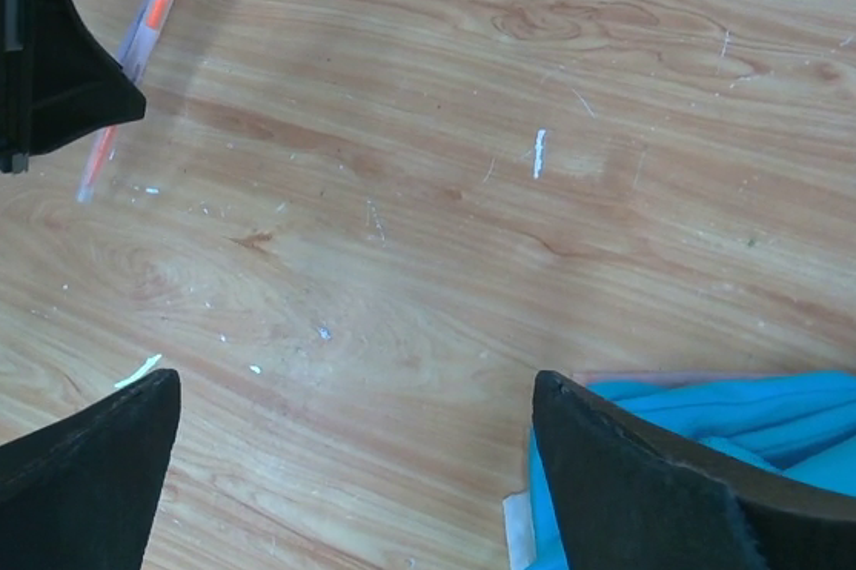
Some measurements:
Teleop check — nudging the hand 0.081 metres forward, would it still be short of the cloth at (x=766, y=417)? Yes or no?
no
hmm, the cloth at (x=766, y=417)... left of my hand or right? Use a full sentence.
Compared with the jaws, the cloth at (x=766, y=417) is off to the right.
